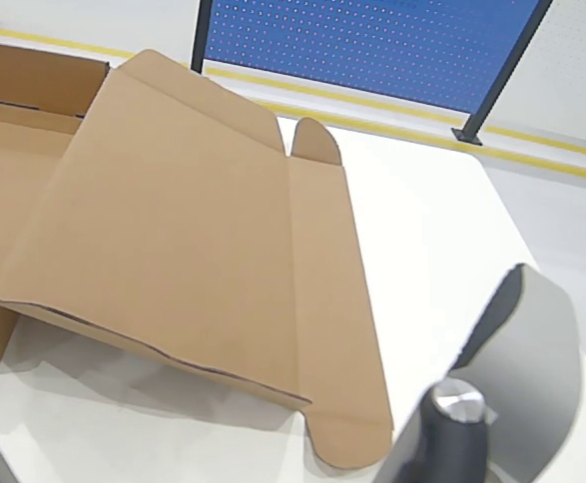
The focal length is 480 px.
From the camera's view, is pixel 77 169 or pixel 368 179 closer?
pixel 77 169

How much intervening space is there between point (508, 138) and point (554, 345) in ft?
9.76

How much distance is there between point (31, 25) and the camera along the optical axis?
2209mm

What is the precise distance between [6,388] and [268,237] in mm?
227

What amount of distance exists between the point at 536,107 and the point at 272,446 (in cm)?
278.6

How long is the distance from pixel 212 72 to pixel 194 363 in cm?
242.4

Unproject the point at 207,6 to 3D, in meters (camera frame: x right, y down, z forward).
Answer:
(-0.390, -1.088, 2.229)

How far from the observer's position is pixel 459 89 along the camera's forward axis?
2.58m

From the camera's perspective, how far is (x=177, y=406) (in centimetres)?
29.0

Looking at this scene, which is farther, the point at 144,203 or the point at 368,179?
the point at 368,179

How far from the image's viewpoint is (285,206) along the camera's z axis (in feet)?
1.49

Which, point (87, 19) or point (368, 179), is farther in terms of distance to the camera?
point (87, 19)

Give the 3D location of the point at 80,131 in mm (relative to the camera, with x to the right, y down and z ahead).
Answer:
(-167, -89, 364)

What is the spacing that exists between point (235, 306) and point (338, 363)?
0.09m

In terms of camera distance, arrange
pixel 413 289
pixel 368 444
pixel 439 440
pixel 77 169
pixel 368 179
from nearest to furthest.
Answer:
pixel 439 440 < pixel 368 444 < pixel 77 169 < pixel 413 289 < pixel 368 179

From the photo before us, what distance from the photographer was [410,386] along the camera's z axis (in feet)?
1.18

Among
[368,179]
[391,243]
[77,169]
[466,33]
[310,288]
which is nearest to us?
[77,169]

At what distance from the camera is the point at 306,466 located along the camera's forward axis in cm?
28.9

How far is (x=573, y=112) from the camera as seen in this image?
2685mm

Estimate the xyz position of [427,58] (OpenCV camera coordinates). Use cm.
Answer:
(64.0, -87.4, 247.6)

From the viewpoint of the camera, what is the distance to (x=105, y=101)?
16.09 inches

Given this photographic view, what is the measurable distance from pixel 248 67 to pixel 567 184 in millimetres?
1650

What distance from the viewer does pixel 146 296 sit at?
0.28 meters
